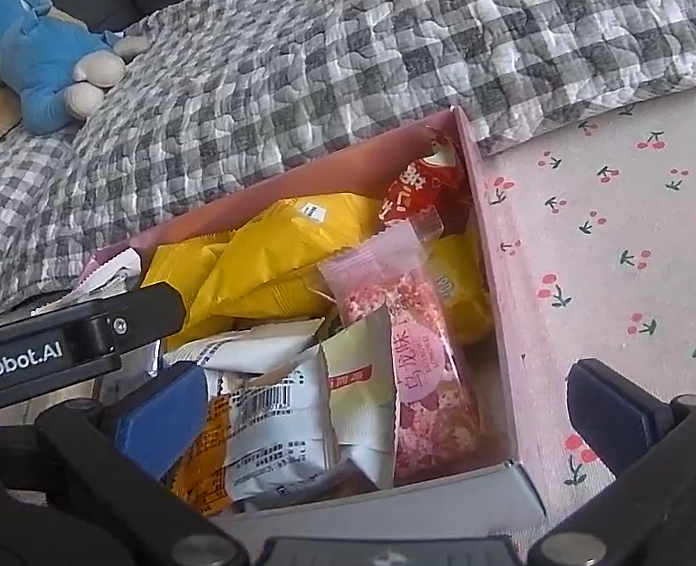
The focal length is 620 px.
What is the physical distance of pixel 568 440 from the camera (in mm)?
205

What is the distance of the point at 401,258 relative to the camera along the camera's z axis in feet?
0.725

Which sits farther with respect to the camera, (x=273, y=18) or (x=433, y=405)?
(x=273, y=18)

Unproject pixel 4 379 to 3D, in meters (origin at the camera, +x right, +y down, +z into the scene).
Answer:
(-0.095, 0.028, 0.153)

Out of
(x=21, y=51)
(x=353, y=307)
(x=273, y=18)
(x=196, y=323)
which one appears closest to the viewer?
(x=353, y=307)

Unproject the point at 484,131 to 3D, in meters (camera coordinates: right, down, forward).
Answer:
(0.072, -0.080, 0.321)

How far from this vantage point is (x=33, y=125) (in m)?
0.687

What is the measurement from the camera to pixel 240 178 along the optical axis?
0.387m

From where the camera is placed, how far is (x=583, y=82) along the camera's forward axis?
0.963 ft

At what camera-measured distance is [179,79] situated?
0.492m

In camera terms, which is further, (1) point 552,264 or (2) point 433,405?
(1) point 552,264

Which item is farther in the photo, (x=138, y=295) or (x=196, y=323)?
(x=196, y=323)

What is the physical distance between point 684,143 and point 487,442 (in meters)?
0.182

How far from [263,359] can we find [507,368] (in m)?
0.098

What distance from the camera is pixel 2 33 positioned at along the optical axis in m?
0.721

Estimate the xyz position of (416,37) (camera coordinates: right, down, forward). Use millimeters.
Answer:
(38, -140, 339)

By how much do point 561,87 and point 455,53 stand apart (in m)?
0.063

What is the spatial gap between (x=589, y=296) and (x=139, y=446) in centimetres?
19.3

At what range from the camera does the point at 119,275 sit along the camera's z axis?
13.25 inches

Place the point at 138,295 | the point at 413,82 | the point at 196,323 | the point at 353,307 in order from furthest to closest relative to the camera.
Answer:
the point at 413,82 → the point at 196,323 → the point at 353,307 → the point at 138,295

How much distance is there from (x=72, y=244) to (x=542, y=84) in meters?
0.354

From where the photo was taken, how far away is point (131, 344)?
18.6cm

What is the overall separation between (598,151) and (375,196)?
4.73 inches
